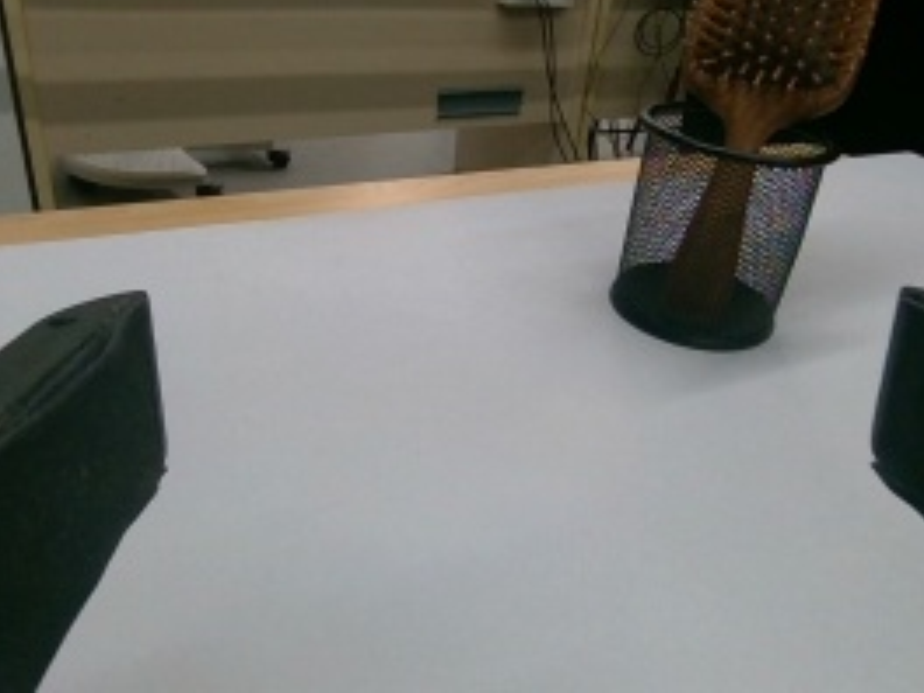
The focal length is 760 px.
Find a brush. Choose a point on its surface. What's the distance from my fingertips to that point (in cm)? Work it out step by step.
Where the fingertips would meet: at (500, 323), depth ≈ 11.4 cm
Brush: at (782, 19), depth ≈ 35.5 cm
Ahead = object depth - fingertip depth = 35.5 - 11.4 = 24.1 cm
Right of the fingertips ≈ 15.3 cm
Down from the fingertips ≈ -12.7 cm
Distance = sqrt(ahead^2 + right^2 + down^2) = sqrt(24.1^2 + 15.3^2 + (-12.7)^2) = 31.2 cm
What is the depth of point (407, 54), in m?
1.568
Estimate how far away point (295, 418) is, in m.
0.295
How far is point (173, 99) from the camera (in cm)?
141.6
